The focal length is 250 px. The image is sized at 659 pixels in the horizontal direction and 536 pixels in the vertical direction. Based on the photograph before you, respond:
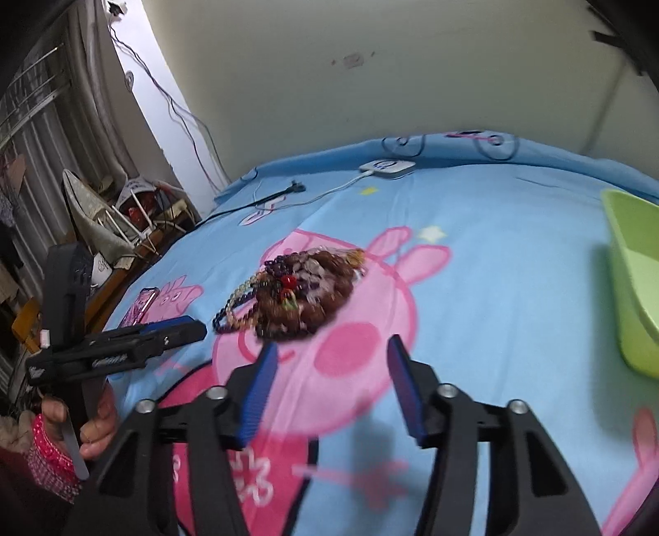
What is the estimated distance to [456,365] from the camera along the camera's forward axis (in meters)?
0.137

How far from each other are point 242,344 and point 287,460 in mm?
117

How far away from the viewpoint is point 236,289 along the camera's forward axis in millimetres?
274

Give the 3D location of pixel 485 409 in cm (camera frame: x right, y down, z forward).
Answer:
(5.4, 4.4, 6.8)

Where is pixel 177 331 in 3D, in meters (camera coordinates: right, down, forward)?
(-0.123, 0.039, 0.177)

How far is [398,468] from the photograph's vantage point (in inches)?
4.17

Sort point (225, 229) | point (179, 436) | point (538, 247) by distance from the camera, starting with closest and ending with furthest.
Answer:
1. point (179, 436)
2. point (538, 247)
3. point (225, 229)

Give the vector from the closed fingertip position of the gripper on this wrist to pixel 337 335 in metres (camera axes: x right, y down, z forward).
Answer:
(0.004, 0.003, 0.060)

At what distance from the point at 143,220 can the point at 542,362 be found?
974 mm

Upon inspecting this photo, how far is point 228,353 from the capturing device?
215 millimetres

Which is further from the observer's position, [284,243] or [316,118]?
[316,118]

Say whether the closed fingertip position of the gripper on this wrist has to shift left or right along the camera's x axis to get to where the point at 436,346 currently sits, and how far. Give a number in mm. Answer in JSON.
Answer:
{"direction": "right", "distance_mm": 68}

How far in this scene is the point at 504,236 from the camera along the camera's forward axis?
0.643 feet

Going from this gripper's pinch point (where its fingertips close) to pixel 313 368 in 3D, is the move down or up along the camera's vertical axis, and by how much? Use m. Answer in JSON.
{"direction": "down", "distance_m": 0.025}

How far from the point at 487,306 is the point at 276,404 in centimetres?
16.5

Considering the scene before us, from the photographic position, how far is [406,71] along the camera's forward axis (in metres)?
0.282

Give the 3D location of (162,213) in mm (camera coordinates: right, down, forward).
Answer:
(-544, -224, 670)

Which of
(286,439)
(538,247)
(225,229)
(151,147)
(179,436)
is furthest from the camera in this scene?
(151,147)

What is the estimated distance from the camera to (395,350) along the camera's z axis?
105 millimetres

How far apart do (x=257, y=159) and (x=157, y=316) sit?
1.606ft

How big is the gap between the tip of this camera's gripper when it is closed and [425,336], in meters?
0.070

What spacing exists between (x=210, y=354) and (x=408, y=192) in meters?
0.307

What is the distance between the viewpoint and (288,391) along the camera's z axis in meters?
0.166

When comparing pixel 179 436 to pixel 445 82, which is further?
pixel 445 82

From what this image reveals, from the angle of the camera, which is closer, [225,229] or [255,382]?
[255,382]

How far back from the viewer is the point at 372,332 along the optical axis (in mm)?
179

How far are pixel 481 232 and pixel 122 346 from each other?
0.310 meters
